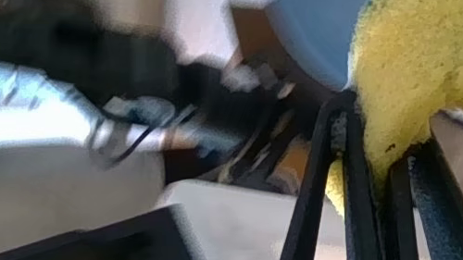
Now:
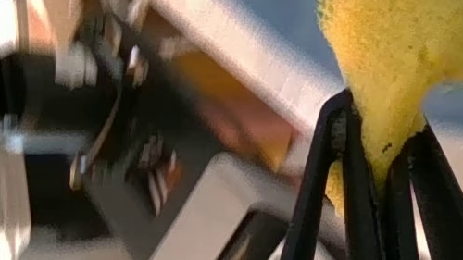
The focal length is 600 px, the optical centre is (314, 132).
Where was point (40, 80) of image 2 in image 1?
[213, 81]
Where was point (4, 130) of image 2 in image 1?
[181, 114]
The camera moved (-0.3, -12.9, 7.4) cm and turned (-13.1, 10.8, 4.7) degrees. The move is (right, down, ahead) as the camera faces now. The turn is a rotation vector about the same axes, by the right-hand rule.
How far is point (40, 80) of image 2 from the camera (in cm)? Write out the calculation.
In image 1: (213, 81)
Lens distortion: small
Without the rotation = (213, 81) rotated by (13.1, -10.8, -4.7) degrees = (73, -55)
Shift in y = -55 − 80 = -135 px
Pixels from centre = -55 − 132 = -187 px
Depth = (focal length × move down − pixels from centre × move ahead) ÷ shift = (600 × (-12.9) − (-187) × 7.4) ÷ (-135) = (-7740 − (-1383.8)) ÷ (-135) = -6356.2 ÷ (-135) = 47.1 cm
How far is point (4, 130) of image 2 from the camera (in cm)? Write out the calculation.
In image 1: (181, 114)
Lens distortion: small
Without the rotation = (181, 114) rotated by (13.1, -10.8, -4.7) degrees = (41, -16)
Shift in y = -16 − 130 = -146 px
Pixels from centre = -16 − 132 = -148 px
Depth = (focal length × move down − pixels from centre × move ahead) ÷ shift = (600 × (-12.9) − (-148) × 7.4) ÷ (-146) = (-7740 − (-1095.2)) ÷ (-146) = -6644.8 ÷ (-146) = 45.5 cm
